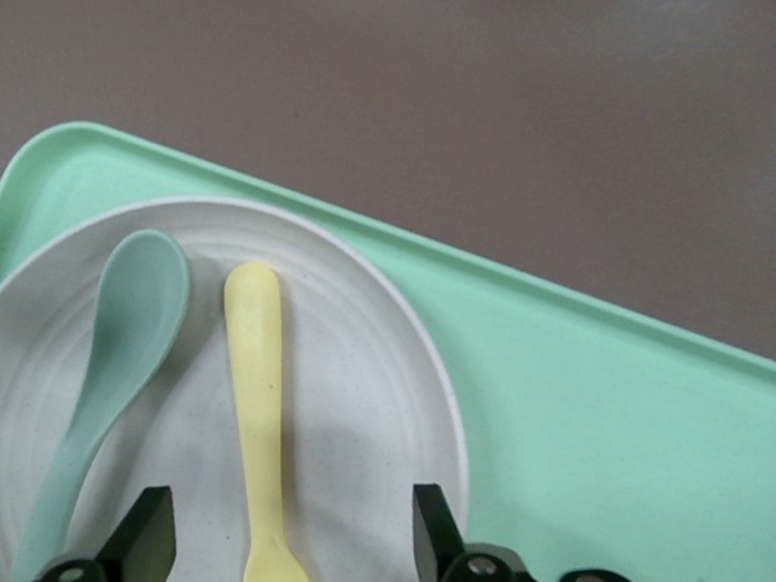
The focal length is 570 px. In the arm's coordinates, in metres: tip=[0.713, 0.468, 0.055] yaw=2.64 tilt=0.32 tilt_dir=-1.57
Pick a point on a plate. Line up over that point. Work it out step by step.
Plate: at (374, 430)
Going straight down, the gripper lands at: (319, 487)
Gap right in the picture ~ 0.020 m
Gap up in the picture ~ 0.021 m
Picture right, in the arm's axes = (cos(yaw), sin(yaw)) = (cos(2.64), sin(2.64)) = (-0.877, 0.481)
Picture up, in the arm's axes = (-sin(yaw), cos(yaw)) = (-0.481, -0.877)
Move = gap right * picture right + gap up * picture up = 0.020 * (-0.877, 0.481) + 0.021 * (-0.481, -0.877) = (-0.028, -0.009) m
Target = tip + move = (0.713, 0.468) + (-0.028, -0.009) = (0.685, 0.459) m
Distance to move = sqrt((-0.028)**2 + (-0.009)**2) = 0.029 m
Already lined up (within 0.02 m)? 0.029 >= 0.02, so no
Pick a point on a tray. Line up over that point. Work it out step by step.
Tray: at (631, 440)
Going straight down, the gripper lands at: (319, 487)
Gap right in the picture ~ 0.110 m
Gap up in the picture ~ 0.017 m
Picture right, in the arm's axes = (cos(yaw), sin(yaw)) = (cos(2.64), sin(2.64)) = (-0.877, 0.481)
Picture up, in the arm's axes = (-sin(yaw), cos(yaw)) = (-0.481, -0.877)
Move = gap right * picture right + gap up * picture up = 0.110 * (-0.877, 0.481) + 0.017 * (-0.481, -0.877) = (-0.105, 0.038) m
Target = tip + move = (0.713, 0.468) + (-0.105, 0.038) = (0.608, 0.506) m
Distance to move = sqrt((-0.105)**2 + 0.038**2) = 0.112 m
Already lined up (within 0.02 m)? 0.112 >= 0.02, so no
